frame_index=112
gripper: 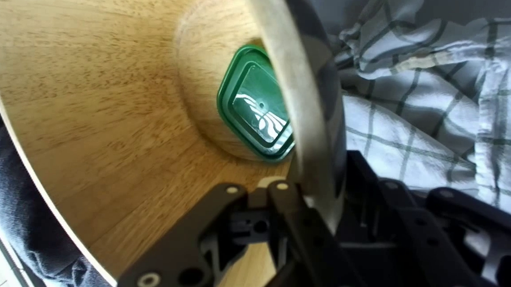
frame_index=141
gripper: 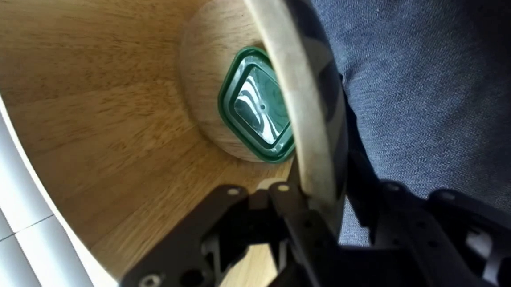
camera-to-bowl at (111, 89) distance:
271 mm.
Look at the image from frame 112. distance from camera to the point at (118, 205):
233 mm.
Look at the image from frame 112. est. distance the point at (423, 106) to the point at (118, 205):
260 mm.
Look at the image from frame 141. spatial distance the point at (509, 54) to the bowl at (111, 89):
402 mm.
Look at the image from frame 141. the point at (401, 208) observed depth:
107 mm.
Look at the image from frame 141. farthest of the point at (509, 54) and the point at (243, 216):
The point at (509, 54).
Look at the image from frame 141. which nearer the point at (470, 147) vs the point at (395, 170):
The point at (470, 147).
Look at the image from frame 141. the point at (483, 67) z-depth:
351 mm.
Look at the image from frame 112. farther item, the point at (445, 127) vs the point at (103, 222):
The point at (445, 127).
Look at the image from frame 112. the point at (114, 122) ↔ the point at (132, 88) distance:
33 mm.
